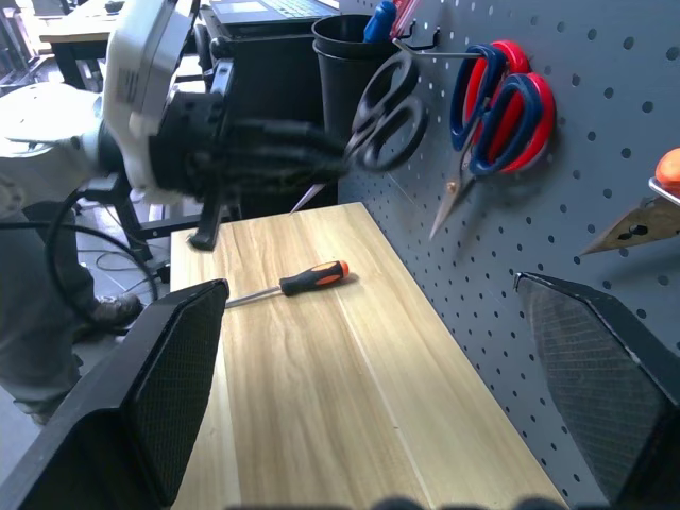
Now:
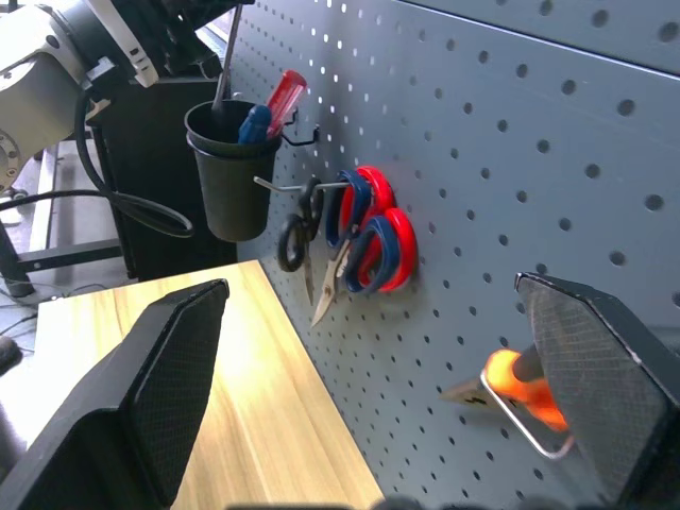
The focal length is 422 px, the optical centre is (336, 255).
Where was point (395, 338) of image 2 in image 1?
[523, 223]
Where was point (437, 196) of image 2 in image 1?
[584, 41]
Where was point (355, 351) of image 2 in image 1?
[472, 256]
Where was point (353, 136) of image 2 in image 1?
[481, 20]
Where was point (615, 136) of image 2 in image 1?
out of view
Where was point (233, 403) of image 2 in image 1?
[345, 317]
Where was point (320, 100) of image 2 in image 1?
[442, 1]
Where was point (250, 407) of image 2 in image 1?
[361, 322]
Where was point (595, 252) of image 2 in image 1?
out of view
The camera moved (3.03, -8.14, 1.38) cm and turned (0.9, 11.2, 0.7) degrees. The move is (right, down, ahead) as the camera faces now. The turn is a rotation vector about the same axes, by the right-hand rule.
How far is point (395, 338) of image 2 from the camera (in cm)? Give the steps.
Match in image 1: (523, 223)
Lens distortion: small
Corrected for the turn = (523, 223) rotated by (-0.9, -11.2, -0.7) degrees = (431, 230)
Disparity in y = 230 - 338 = -108 px
Pixels from centre = 230 - 255 = -25 px
Depth = (focal length * move down - pixels from centre * move ahead) / disparity = (422 * (-8.14) - (-25) * 1.38) / (-108) = (-3435.08 - (-34.5)) / (-108) = -3400.58 / (-108) = 31.5 cm
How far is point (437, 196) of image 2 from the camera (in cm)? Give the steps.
Match in image 1: (584, 41)
Lens distortion: small
Corrected for the turn = (584, 41) rotated by (-0.9, -11.2, -0.7) degrees = (480, 65)
Disparity in y = 65 - 196 = -131 px
Pixels from centre = 65 - 255 = -190 px
Depth = (focal length * move down - pixels from centre * move ahead) / disparity = (422 * (-8.14) - (-190) * 1.38) / (-131) = (-3435.08 - (-262.2)) / (-131) = -3172.88 / (-131) = 24.2 cm
